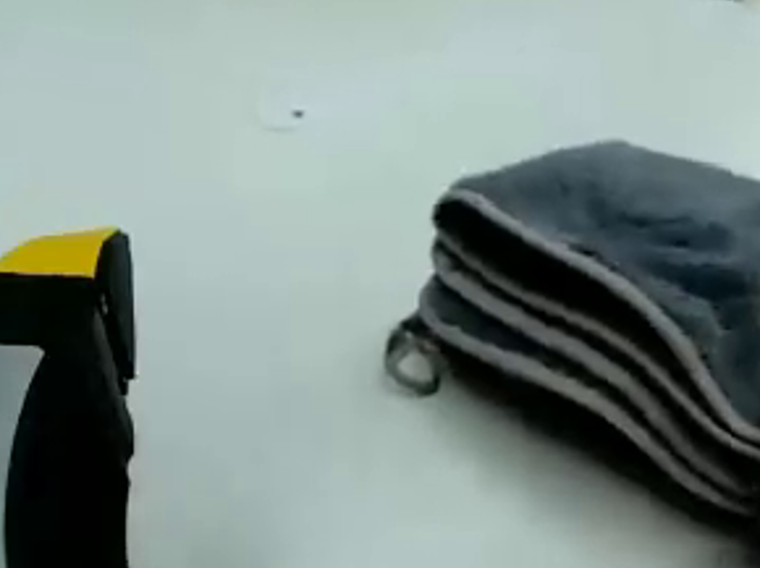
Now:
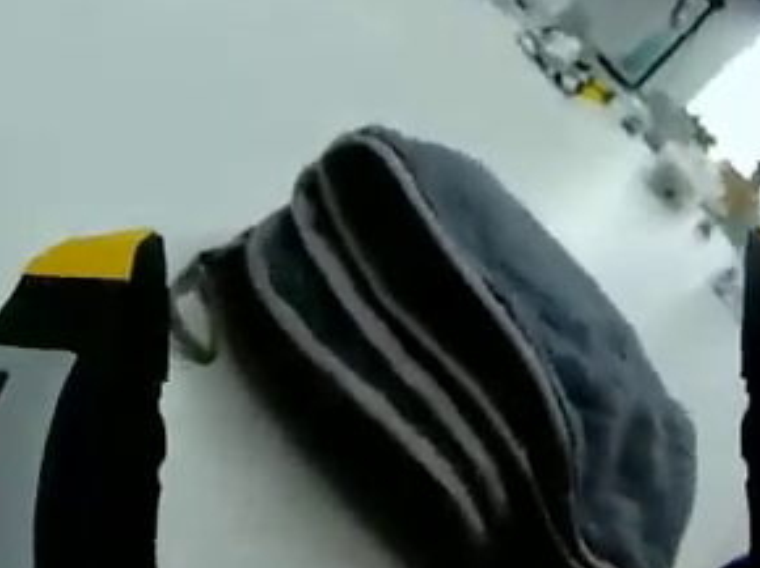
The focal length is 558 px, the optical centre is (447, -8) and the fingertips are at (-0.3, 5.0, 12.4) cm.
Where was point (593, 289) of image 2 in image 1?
[738, 182]
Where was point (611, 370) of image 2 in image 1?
out of view
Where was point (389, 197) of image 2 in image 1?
[481, 223]
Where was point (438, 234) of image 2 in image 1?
[520, 231]
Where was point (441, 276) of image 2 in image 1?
[540, 258]
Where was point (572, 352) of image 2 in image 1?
[705, 257]
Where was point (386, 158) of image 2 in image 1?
[465, 199]
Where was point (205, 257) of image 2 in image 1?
[406, 325]
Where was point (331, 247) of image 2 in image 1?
[466, 276]
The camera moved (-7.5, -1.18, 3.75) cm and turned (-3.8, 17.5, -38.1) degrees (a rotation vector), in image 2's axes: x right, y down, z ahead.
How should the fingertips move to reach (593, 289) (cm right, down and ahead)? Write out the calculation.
Same point in image 1: (738, 182)
Lens distortion: significant, but it mostly cancels in the depth
Corrected for the turn = (738, 182) rotated by (3.8, -17.5, 38.1) degrees = (407, 206)
Parallax in x = 407 - 593 = -186 px
Pixels from centre = 407 - 447 = -40 px
Depth = (focal length · move right - pixels from centre · move ahead) / parallax = (558 · (-7.5) - (-40) · 3.75) / (-186) = (-4185 - (-150)) / (-186) = -4035 / (-186) = 21.7 cm
Right of the camera ≈ 6.5 cm
Down from the camera ≈ 13.3 cm
From the fingertips = (right, down, depth) - fingertips = (6.5, 13.3, 21.7) - (-0.3, 5.0, 12.4) = (6.8, 8.3, 9.3) cm
If I closed now, would that point be between the fingertips? no
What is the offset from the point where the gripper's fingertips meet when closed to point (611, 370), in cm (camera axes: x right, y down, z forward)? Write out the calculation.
Same point in image 1: out of view, so can't triangulate
Estimated depth ≈ 16.4 cm
Right of the camera ≈ 6.0 cm
Down from the camera ≈ 14.0 cm
From the fingertips = (right, down, depth) - fingertips = (6.0, 14.0, 16.4) - (-0.3, 5.0, 12.4) = (6.3, 9.0, 4.0) cm
If I closed now, would that point be between the fingertips? no
